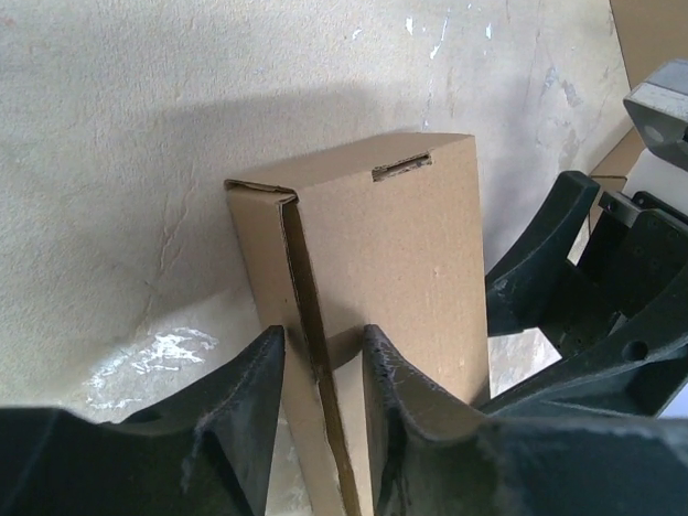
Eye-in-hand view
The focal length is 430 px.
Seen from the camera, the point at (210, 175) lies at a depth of 15.8 cm.
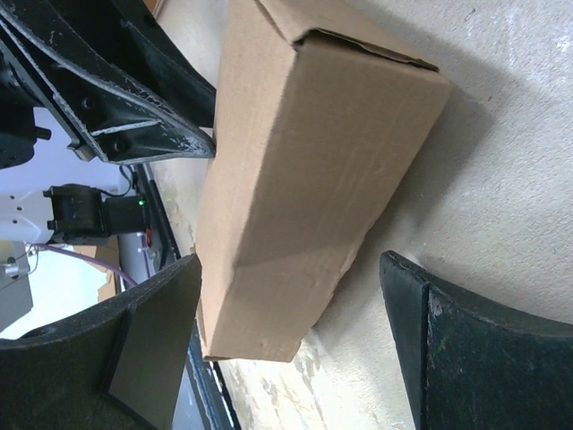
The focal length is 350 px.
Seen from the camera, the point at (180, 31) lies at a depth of 37.5 cm.
